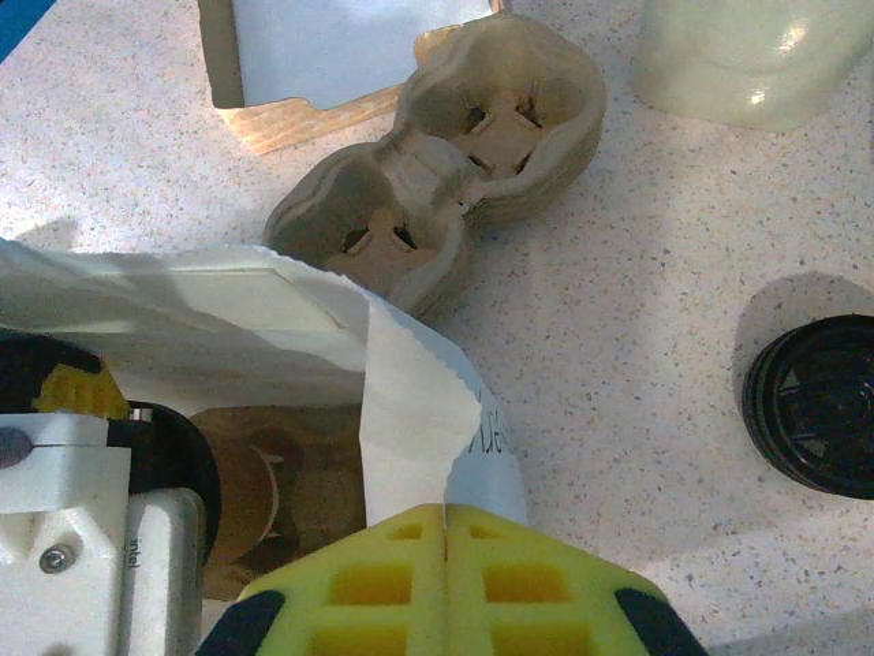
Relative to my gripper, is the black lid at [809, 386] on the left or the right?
right

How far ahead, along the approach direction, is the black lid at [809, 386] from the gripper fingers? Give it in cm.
16.9

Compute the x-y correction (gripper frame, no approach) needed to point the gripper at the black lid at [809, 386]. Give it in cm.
right 19.2 and down 7.5

